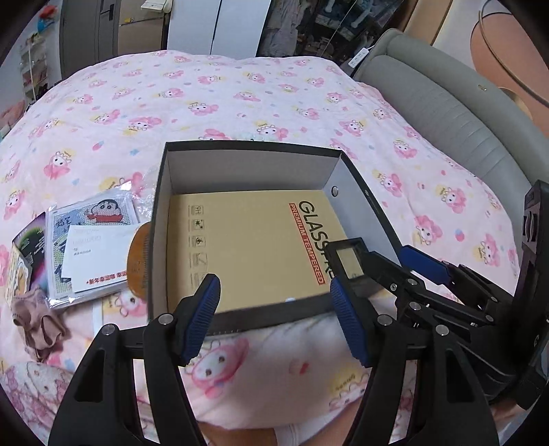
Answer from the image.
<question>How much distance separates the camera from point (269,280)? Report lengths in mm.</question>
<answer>It's about 265 mm away.</answer>
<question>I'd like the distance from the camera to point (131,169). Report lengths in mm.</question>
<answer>It's roughly 324 mm from the lens.</answer>
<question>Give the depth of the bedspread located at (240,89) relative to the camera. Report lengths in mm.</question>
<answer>I'd estimate 607 mm.</answer>
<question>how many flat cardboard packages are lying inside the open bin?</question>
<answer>one</answer>
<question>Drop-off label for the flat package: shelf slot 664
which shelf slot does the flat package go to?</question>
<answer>slot 664</answer>
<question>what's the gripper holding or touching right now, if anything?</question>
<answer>rim of the open bin</answer>
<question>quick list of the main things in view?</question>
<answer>open bin, cardboard package, patterned bedspread, plastic packets, grey headboard, black gripper</answer>
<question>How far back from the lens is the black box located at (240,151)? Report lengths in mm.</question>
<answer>Approximately 301 mm.</answer>
